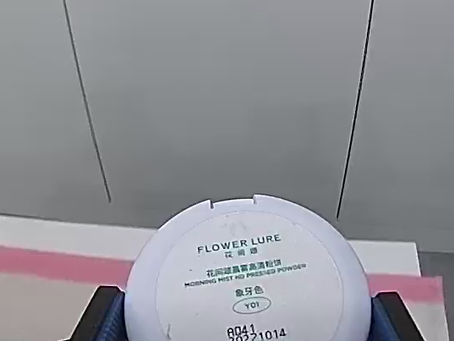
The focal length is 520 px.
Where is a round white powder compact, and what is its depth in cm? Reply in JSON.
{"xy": [247, 295], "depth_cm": 11.5}
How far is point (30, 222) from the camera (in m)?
0.547
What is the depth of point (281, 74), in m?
0.804
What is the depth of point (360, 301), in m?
0.117
